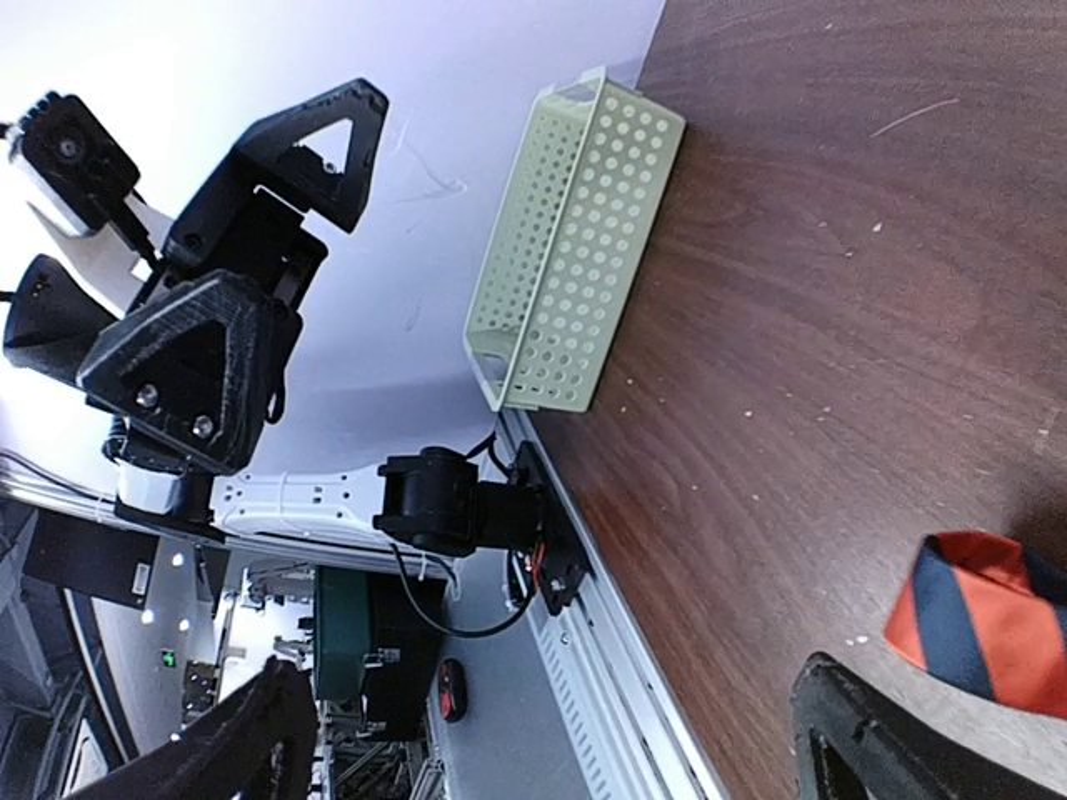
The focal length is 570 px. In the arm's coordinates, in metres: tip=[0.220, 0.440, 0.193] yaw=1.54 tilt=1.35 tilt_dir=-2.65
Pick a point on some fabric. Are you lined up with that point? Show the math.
Fabric: at (979, 615)
Where the gripper would land if it went straight down: (911, 663)
Gap right in the image ≈ 0.026 m
Gap up in the image ≈ 0.007 m
Image right, in the arm's axes = (cos(yaw), sin(yaw)) = (cos(1.54), sin(1.54)) = (0.031, 1.000)
Image up, in the arm's axes = (-sin(yaw), cos(yaw)) = (-1.000, 0.031)
Move = gap right · image right + gap up · image up = 0.026 · (0.031, 1.000) + 0.007 · (-1.000, 0.031) = (-0.006, 0.026) m
Target = tip + move = (0.220, 0.440) + (-0.006, 0.026) = (0.214, 0.466) m
Distance to move = √((-0.006)² + 0.026²) = 0.027 m
Lined up (within 0.02 m)? 0.027 ≥ 0.02, so no
